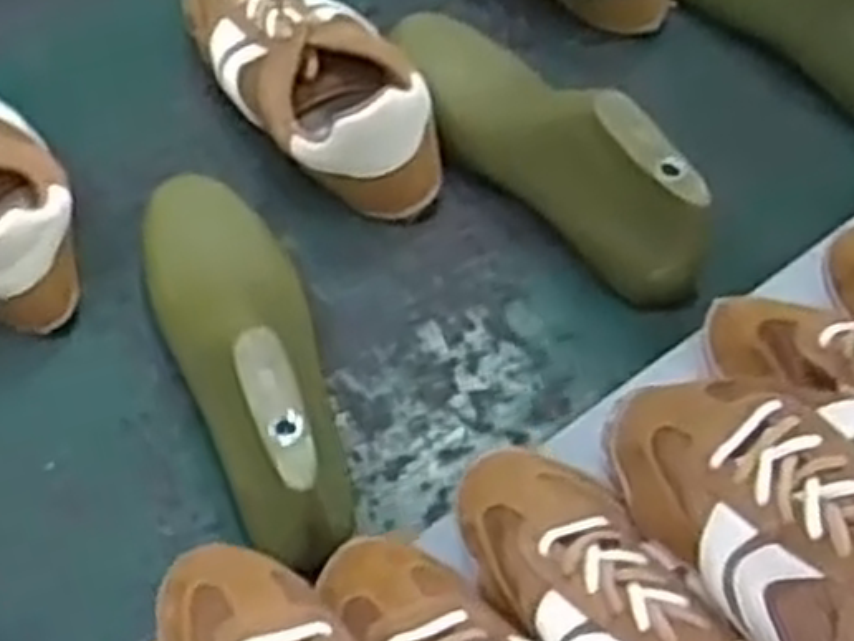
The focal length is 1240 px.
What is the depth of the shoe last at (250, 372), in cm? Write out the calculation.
Opposite edges: (173, 176), (331, 553)
Physical size ≈ 21.1 cm
Size in pixels = √((331 − 173)² + (553 − 176)²) = 409 px
Distance = focal length × physical size / size in pixels = 1240 × 21.1 / 409 = 64.0 cm
